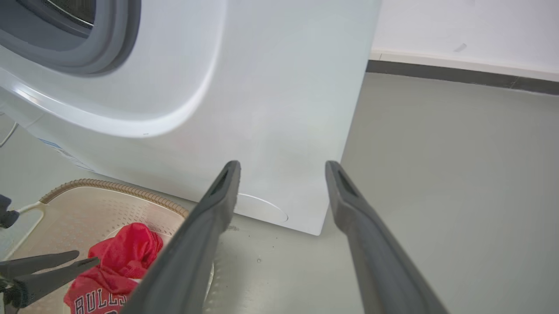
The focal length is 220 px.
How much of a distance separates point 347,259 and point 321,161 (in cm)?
26.9

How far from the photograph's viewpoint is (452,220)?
40.3 centimetres

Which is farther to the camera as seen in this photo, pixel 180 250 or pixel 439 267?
pixel 439 267

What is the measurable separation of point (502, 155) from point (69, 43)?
0.82 metres

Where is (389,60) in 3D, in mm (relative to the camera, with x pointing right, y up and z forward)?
(356, 300, 673)

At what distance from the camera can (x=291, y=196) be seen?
0.921ft

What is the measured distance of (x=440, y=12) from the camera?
0.54 m

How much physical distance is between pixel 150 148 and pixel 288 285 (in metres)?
0.31

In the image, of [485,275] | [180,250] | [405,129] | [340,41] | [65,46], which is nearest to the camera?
[180,250]

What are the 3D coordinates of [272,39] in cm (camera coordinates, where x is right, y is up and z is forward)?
(-0.3, 6.5, 12.2)

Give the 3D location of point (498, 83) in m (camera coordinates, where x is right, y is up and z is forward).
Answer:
(0.658, 0.213, 0.606)

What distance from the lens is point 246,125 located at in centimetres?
19.1

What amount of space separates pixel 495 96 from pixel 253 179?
0.77 m

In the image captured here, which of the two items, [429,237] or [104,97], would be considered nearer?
[104,97]

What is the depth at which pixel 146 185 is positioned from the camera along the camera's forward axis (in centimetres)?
44.5

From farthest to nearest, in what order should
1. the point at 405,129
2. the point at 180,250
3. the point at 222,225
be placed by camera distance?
the point at 405,129 > the point at 222,225 > the point at 180,250

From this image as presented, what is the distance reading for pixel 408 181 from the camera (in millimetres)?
465

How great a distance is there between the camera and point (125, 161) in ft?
1.19

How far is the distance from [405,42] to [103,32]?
2.392 ft

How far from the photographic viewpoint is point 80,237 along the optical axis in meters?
0.39

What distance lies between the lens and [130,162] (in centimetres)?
36.5

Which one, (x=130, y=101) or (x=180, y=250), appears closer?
(x=180, y=250)

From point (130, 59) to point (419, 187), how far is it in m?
0.53
